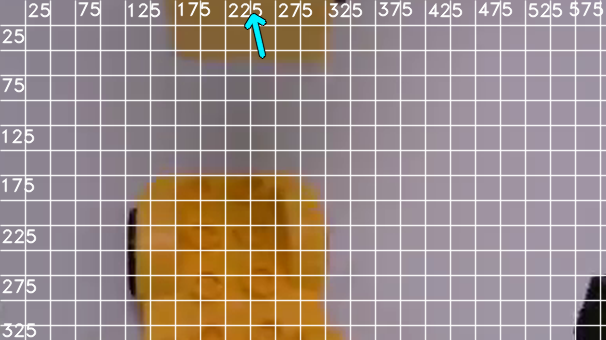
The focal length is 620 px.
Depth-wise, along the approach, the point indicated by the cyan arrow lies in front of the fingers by 0.041 m.
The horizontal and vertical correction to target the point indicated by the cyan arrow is 0.007 m to the left and 0.034 m up.
